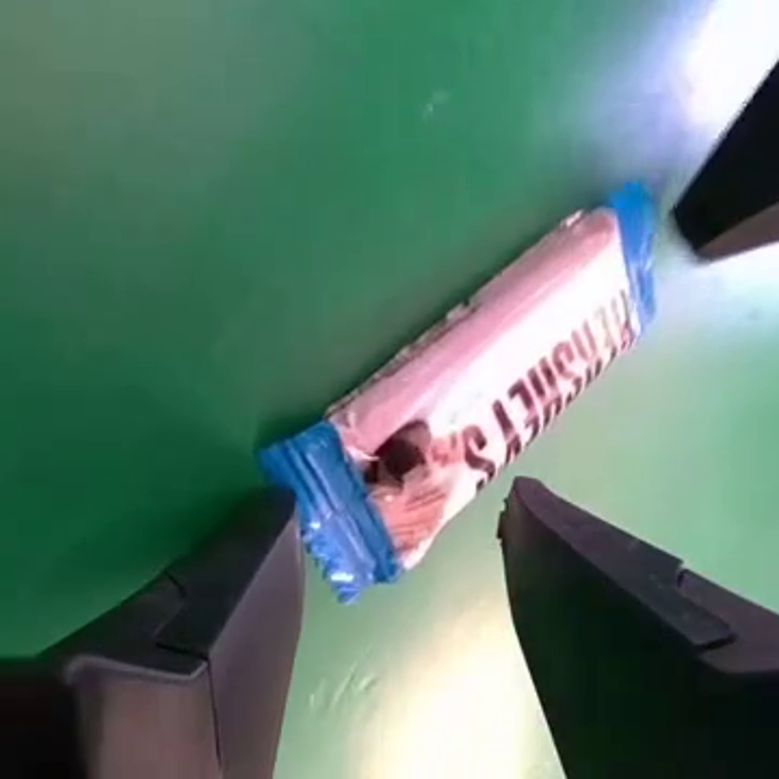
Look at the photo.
- end effector lateral offset to the white-and-blue bar at (x=481, y=403): Right: 1.1 cm
- wrist image vertical delta from the gripper axis to the white-and-blue bar at (x=481, y=403): Up: 1.5 cm
- camera range to the white-and-blue bar at (x=481, y=403): 11.0 cm
